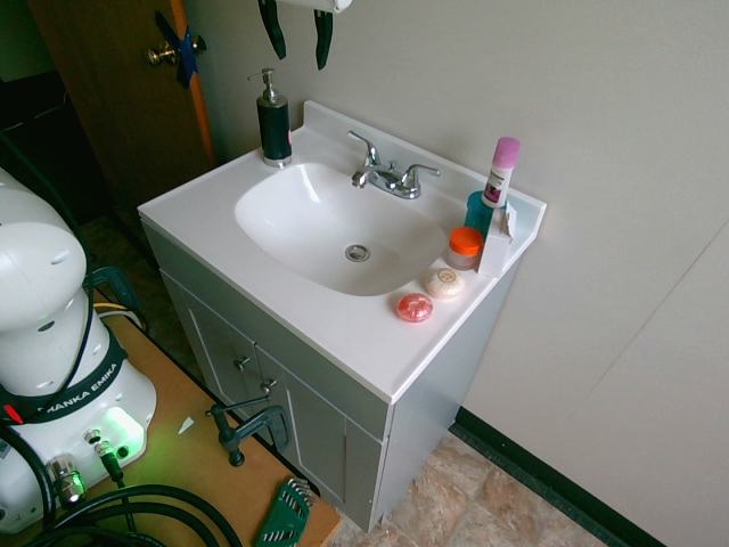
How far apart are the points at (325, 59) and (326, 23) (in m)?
0.068
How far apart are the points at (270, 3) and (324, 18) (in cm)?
10.8
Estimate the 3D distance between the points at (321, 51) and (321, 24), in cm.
4.8
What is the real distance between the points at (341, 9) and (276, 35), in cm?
15.7
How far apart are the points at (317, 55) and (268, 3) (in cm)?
11.6
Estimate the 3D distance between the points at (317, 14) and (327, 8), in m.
0.030
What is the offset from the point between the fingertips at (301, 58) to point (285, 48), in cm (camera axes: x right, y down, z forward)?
-3.2, -2.4, 1.0
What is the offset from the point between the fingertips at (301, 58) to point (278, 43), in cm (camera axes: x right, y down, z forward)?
-4.0, -2.2, -1.1
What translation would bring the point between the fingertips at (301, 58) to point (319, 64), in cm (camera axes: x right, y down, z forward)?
3.6, 2.1, -2.3
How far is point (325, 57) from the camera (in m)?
0.822
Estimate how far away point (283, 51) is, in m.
0.848
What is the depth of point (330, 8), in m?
0.726
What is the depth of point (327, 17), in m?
0.757
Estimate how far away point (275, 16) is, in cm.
79.5
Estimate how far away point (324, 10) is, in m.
0.735
